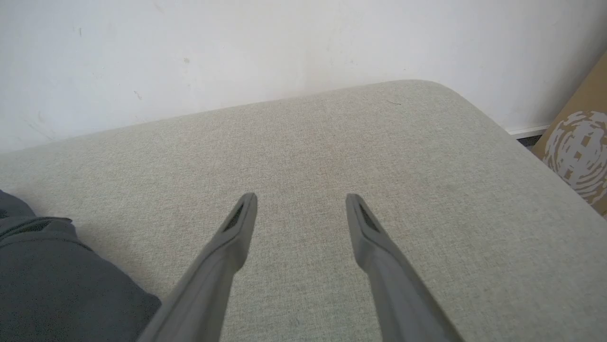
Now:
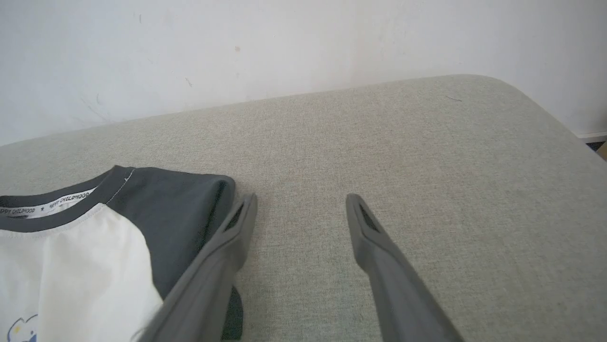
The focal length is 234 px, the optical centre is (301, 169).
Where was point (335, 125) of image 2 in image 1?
[282, 133]
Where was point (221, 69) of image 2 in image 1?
[172, 81]
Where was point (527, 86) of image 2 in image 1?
[467, 88]
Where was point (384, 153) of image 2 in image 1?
[327, 157]
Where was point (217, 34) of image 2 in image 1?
[164, 46]
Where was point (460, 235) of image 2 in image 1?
[393, 232]
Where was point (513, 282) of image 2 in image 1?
[441, 272]
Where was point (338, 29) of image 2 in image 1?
[287, 40]
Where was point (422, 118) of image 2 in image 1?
[364, 122]
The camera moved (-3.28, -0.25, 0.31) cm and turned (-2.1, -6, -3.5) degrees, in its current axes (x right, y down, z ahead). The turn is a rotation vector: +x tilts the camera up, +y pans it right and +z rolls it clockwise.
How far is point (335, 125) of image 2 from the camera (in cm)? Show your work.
In image 1: (282, 133)
Lens distortion: small
Without the rotation = (282, 133) rotated by (2.1, 6, 3.5) degrees = (309, 124)
Disparity in x = 309 - 335 = -26 px
Pixels from centre = 309 - 301 = 8 px
Depth = (focal length · move right - pixels from centre · move ahead) / disparity = (234 · (-3.28) - 8 · 0.31) / (-26) = (-767.52 - 2.48) / (-26) = -770 / (-26) = 29.6 cm
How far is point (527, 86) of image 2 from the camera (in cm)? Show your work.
In image 1: (467, 88)
Lens distortion: too large to triangulate
Depth by eye ≈ 49.5 cm
